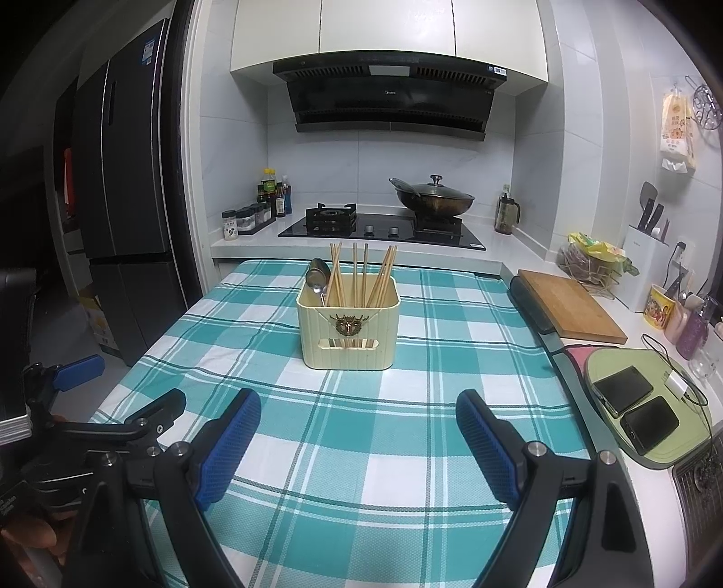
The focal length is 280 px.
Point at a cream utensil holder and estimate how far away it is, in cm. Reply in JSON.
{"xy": [340, 338], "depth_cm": 44.2}
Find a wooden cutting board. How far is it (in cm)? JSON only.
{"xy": [570, 309], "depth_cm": 51.0}
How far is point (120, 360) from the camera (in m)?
1.47
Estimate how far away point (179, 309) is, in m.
1.03
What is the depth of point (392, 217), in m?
1.26
